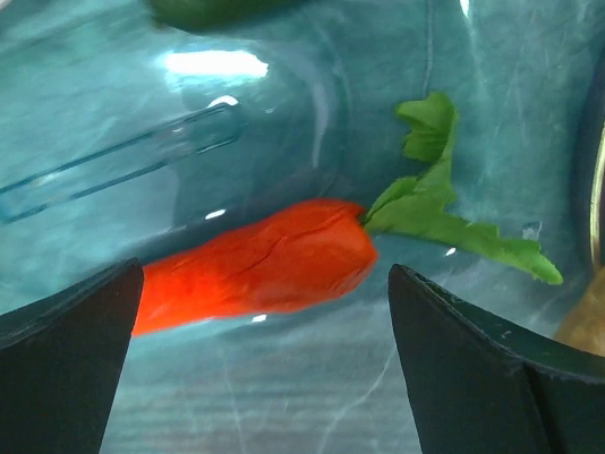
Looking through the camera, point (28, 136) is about 168 millimeters away.
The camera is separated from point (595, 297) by 158 millimeters.
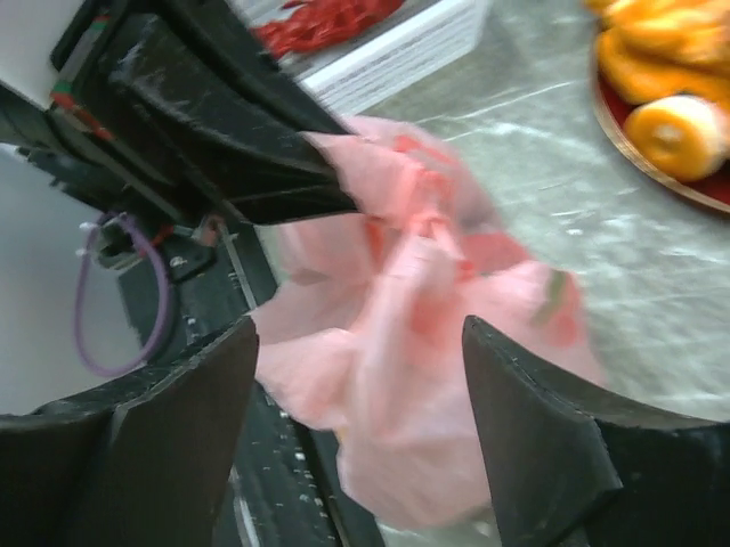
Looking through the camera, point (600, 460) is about 59 millimeters away.
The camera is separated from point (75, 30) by 133 millimeters.
